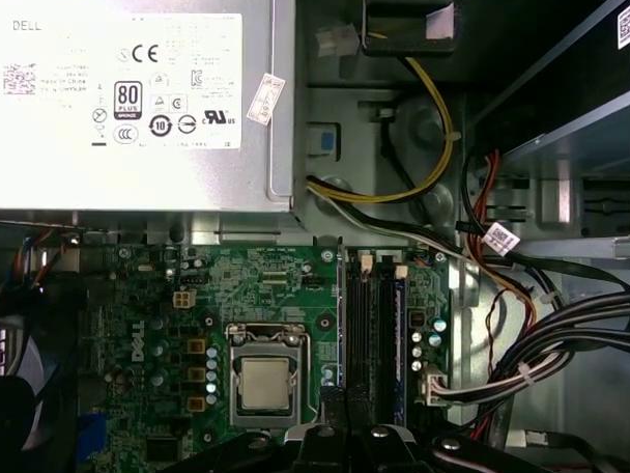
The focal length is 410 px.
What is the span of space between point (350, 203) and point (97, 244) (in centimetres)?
16.5

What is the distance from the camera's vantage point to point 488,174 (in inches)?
9.12

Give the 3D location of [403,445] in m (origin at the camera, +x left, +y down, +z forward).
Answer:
(-0.022, 0.052, 0.102)

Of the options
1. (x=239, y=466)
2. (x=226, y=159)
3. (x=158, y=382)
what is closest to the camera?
(x=239, y=466)

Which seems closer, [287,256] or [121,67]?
[121,67]

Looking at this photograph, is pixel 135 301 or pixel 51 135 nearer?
pixel 51 135

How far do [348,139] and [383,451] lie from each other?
0.709 feet

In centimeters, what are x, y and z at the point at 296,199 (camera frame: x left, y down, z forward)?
(0.6, -1.2, 13.8)

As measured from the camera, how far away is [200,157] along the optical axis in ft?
0.415

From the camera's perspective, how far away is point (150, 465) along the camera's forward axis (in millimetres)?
262

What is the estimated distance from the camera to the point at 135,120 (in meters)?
0.127

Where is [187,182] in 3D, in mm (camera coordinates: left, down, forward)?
(39, -17, 126)

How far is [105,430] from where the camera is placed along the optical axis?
10.33 inches

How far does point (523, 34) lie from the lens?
0.188 meters

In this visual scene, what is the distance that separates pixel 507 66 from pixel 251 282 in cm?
19.7

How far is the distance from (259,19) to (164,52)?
31 mm

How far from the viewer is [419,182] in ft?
0.905

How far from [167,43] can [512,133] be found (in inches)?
6.60

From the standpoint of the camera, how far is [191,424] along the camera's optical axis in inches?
10.33

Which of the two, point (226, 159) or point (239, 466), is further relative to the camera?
point (226, 159)

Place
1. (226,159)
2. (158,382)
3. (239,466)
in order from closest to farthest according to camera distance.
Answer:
1. (239,466)
2. (226,159)
3. (158,382)

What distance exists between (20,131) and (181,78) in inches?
2.09

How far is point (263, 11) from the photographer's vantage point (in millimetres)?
128
